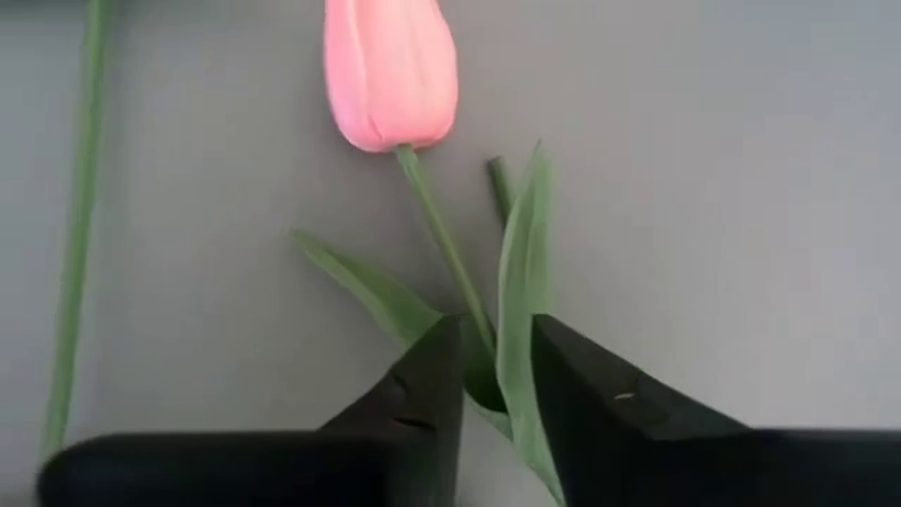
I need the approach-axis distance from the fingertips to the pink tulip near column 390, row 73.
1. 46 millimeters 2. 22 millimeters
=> 2
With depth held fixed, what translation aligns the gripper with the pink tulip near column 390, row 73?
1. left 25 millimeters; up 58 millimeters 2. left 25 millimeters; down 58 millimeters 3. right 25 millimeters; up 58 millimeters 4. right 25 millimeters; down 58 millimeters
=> 1
